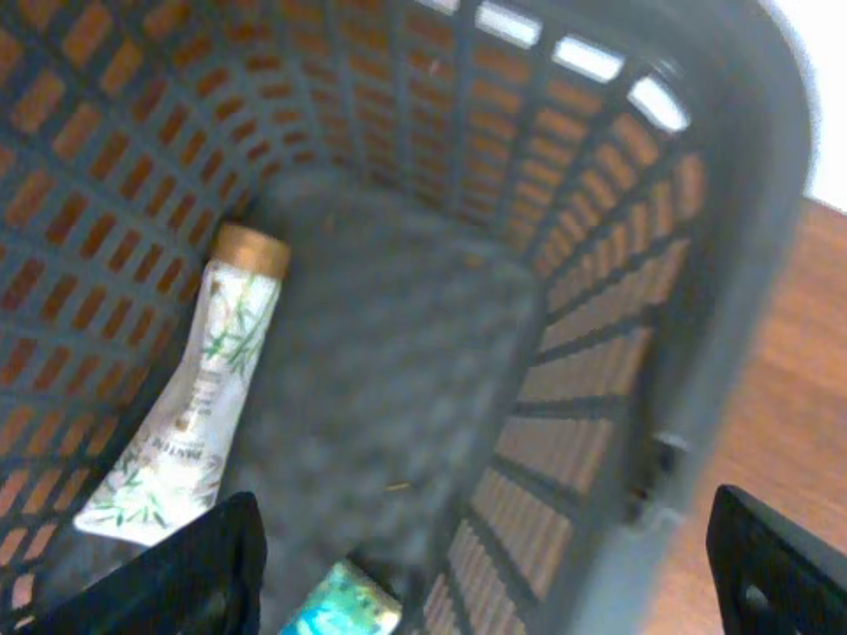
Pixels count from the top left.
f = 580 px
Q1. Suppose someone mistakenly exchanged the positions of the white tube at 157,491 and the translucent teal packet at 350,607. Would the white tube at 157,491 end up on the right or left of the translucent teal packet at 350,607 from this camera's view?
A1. right

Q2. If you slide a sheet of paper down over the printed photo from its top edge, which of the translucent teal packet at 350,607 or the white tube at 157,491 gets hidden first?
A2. the white tube

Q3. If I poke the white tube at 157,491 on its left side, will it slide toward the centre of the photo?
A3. yes

